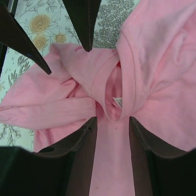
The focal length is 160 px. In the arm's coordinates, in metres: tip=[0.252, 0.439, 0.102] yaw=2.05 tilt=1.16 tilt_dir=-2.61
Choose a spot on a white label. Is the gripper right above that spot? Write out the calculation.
White label: pixel (118, 102)
Spot straight below the gripper: (119, 129)
Offset right in the picture ≈ 0.001 m
Offset up in the picture ≈ 0.034 m
Picture right, in the arm's axes = (cos(yaw), sin(yaw)) = (cos(2.05), sin(2.05)) = (-0.461, 0.887)
Picture up, in the arm's axes = (-sin(yaw), cos(yaw)) = (-0.887, -0.461)
Move = offset right · picture right + offset up · picture up = 0.001 · (-0.461, 0.887) + 0.034 · (-0.887, -0.461) = (-0.031, -0.015) m
New position = tip + move = (0.252, 0.439) + (-0.031, -0.015) = (0.221, 0.424) m
Distance to move = √((-0.031)² + (-0.015)²) = 0.034 m
Lined up (within 0.02 m)? 0.034 ≥ 0.02, so no
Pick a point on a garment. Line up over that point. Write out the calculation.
Garment: pixel (179, 73)
Spot straight below the gripper: (119, 129)
Offset right in the picture ≈ 0.077 m
Offset up in the picture ≈ 0.061 m
Picture right, in the arm's axes = (cos(yaw), sin(yaw)) = (cos(2.05), sin(2.05)) = (-0.461, 0.887)
Picture up, in the arm's axes = (-sin(yaw), cos(yaw)) = (-0.887, -0.461)
Move = offset right · picture right + offset up · picture up = 0.077 · (-0.461, 0.887) + 0.061 · (-0.887, -0.461) = (-0.090, 0.040) m
New position = tip + move = (0.252, 0.439) + (-0.090, 0.040) = (0.162, 0.479) m
Distance to move = √((-0.090)² + 0.040²) = 0.098 m
Already lined up (within 0.02 m)? 0.098 ≥ 0.02, so no
